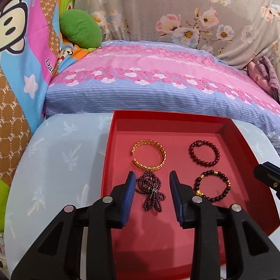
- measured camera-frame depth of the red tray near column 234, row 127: 22cm
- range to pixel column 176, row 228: 14cm
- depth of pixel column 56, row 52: 33cm
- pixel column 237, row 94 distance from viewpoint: 39cm
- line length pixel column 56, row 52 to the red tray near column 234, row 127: 59cm
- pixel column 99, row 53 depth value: 55cm
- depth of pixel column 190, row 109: 33cm
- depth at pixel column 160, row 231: 14cm
